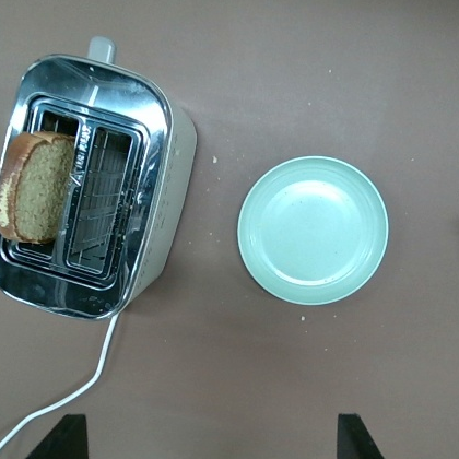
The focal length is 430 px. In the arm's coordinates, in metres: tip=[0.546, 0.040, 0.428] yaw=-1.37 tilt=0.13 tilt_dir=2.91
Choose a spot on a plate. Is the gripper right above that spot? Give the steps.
Plate: at (314, 216)
Spot straight below the gripper: (250, 243)
Gap right in the picture ≈ 0.086 m
Gap up in the picture ≈ 0.033 m
Picture right, in the arm's axes = (cos(yaw), sin(yaw)) = (cos(-1.37), sin(-1.37)) = (0.199, -0.980)
Picture up, in the arm's axes = (-sin(yaw), cos(yaw)) = (0.980, 0.199)
Move = gap right × picture right + gap up × picture up = 0.086 × (0.199, -0.980) + 0.033 × (0.980, 0.199) = (0.049, -0.078) m
New position = tip + move = (0.546, 0.040) + (0.049, -0.078) = (0.595, -0.038) m
Distance to move = √(0.049² + (-0.078)²) = 0.092 m
Lined up (within 0.02 m)? 0.092 ≥ 0.02, so no
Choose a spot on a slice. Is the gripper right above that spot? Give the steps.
Slice: at (36, 167)
Spot straight below the gripper: (250, 243)
Gap right in the picture ≈ -0.182 m
Gap up in the picture ≈ 0.103 m
Picture right, in the arm's axes = (cos(yaw), sin(yaw)) = (cos(-1.37), sin(-1.37)) = (0.199, -0.980)
Picture up, in the arm's axes = (-sin(yaw), cos(yaw)) = (0.980, 0.199)
Move = gap right × picture right + gap up × picture up = -0.182 × (0.199, -0.980) + 0.103 × (0.980, 0.199) = (0.065, 0.199) m
New position = tip + move = (0.546, 0.040) + (0.065, 0.199) = (0.611, 0.239) m
Distance to move = √(0.065² + 0.199²) = 0.209 m
Lined up (within 0.02 m)? 0.209 ≥ 0.02, so no
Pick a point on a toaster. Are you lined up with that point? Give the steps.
Toaster: at (133, 137)
Spot straight below the gripper: (250, 243)
Gap right in the picture ≈ -0.100 m
Gap up in the picture ≈ 0.129 m
Picture right, in the arm's axes = (cos(yaw), sin(yaw)) = (cos(-1.37), sin(-1.37)) = (0.199, -0.980)
Picture up, in the arm's axes = (-sin(yaw), cos(yaw)) = (0.980, 0.199)
Move = gap right × picture right + gap up × picture up = -0.100 × (0.199, -0.980) + 0.129 × (0.980, 0.199) = (0.107, 0.124) m
New position = tip + move = (0.546, 0.040) + (0.107, 0.124) = (0.653, 0.164) m
Distance to move = √(0.107² + 0.124²) = 0.164 m
Lined up (within 0.02 m)? 0.164 ≥ 0.02, so no
